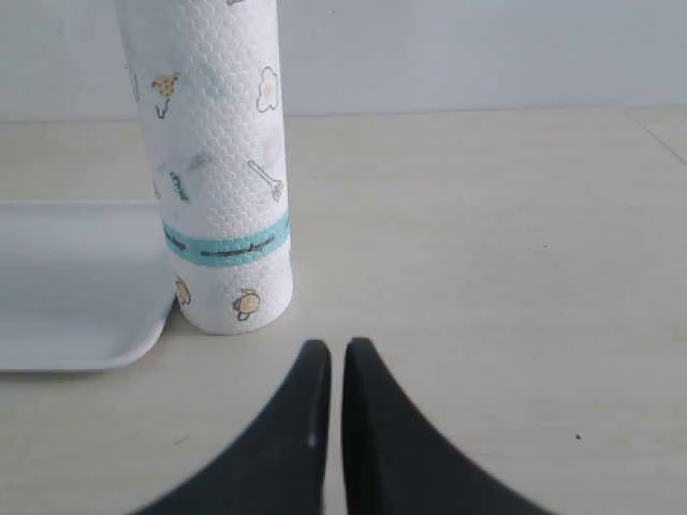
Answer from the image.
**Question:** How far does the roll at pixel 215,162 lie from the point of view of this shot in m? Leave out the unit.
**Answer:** 0.296

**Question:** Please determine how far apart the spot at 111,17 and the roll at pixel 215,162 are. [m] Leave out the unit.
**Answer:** 0.420

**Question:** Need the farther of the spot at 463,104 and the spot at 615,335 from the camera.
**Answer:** spot at 463,104

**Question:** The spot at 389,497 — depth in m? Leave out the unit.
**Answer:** 0.062

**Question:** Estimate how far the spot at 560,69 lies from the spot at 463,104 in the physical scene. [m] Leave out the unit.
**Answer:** 0.122

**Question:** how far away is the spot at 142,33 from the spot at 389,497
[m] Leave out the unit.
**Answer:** 0.258

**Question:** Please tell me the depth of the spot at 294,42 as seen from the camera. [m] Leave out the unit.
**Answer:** 0.628

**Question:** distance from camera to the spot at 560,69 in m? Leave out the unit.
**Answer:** 0.655

